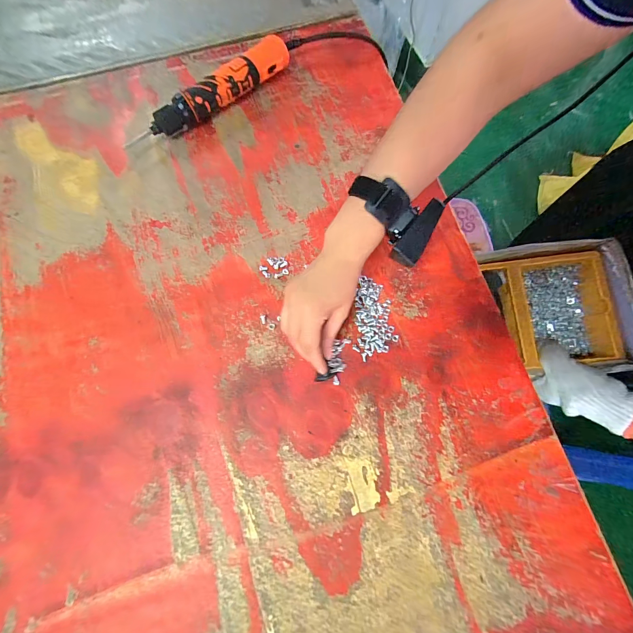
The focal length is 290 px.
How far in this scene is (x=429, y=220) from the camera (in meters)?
0.30

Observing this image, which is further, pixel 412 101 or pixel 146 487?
pixel 146 487

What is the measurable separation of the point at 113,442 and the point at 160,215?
0.29 m

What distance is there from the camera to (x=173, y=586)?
30.1cm

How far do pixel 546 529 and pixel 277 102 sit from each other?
0.66 m

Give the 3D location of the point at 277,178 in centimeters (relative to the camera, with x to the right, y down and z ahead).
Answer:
(-5.6, -19.9, 41.9)

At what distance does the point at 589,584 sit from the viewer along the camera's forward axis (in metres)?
0.30

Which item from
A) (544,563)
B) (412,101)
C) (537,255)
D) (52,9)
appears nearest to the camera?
(412,101)

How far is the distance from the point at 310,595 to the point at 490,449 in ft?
0.81

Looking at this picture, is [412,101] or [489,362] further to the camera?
[489,362]

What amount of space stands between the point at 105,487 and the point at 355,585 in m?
0.29

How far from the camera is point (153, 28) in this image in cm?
49.5

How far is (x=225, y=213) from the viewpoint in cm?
40.5

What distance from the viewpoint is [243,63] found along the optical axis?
1.384 ft

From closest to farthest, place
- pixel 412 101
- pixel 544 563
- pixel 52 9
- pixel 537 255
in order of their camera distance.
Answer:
pixel 412 101, pixel 544 563, pixel 537 255, pixel 52 9

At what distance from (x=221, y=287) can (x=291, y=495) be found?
260 mm

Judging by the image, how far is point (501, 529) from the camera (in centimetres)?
31.4

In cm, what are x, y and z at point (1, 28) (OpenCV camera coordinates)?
(-53.7, -49.0, 49.5)

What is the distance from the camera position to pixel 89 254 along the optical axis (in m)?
0.39

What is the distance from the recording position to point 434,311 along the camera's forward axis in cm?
36.9

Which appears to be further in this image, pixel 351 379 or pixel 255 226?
pixel 255 226

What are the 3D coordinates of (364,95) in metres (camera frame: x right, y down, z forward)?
(0.074, -0.343, 0.451)

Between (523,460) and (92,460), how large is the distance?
48.9 centimetres
